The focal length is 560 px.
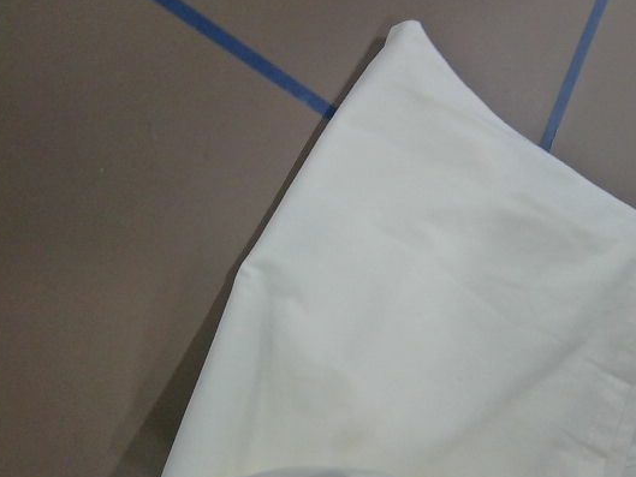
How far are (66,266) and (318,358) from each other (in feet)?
0.464

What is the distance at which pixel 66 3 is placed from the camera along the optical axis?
12.31 inches

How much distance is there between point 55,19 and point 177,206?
12.1cm

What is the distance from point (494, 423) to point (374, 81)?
0.232 metres

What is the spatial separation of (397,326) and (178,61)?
202 mm

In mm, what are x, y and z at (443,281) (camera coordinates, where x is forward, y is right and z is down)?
(352, 79, 27)

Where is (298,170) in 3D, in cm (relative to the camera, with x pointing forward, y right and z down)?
(33.8, -1.2, -4.1)

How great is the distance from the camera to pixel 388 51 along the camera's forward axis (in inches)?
14.82

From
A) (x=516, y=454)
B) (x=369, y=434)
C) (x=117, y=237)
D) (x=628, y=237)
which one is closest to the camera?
(x=117, y=237)

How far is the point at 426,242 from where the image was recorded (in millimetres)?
354

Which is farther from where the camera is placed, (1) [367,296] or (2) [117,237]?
(1) [367,296]

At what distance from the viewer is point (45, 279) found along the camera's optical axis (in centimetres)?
28.3

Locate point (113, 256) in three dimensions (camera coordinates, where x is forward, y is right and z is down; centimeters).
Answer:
(29.5, -10.7, 1.0)

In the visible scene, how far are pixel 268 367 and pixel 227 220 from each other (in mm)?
85

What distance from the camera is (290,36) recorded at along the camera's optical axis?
1.163 ft

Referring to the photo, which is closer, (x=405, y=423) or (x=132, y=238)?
(x=132, y=238)

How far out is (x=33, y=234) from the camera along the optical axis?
0.285 meters

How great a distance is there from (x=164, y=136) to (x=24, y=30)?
9.0 cm

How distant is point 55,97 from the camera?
30.1 cm

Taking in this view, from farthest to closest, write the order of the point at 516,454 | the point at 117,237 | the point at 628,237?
the point at 628,237 → the point at 516,454 → the point at 117,237

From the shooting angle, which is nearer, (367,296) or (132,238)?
(132,238)

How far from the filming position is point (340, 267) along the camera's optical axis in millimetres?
331

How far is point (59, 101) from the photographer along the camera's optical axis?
0.301 m
